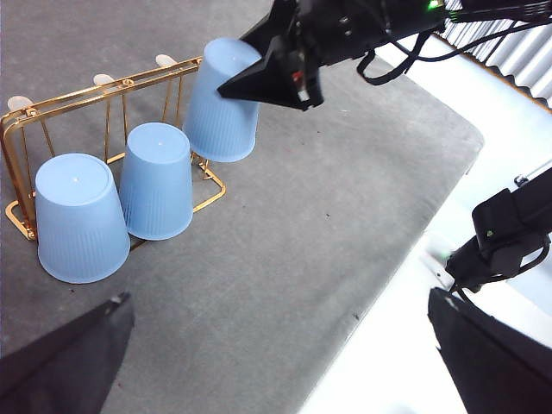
Measured against the claw, the holder at (17, 121) lies left.
In the eye-in-hand camera, the up/down gap between the gripper's aim and the holder at (17, 121) is 2.7 cm up.
Depth-wise, along the approach, the holder at (17, 121) lies in front of the fingers by 20.7 cm.
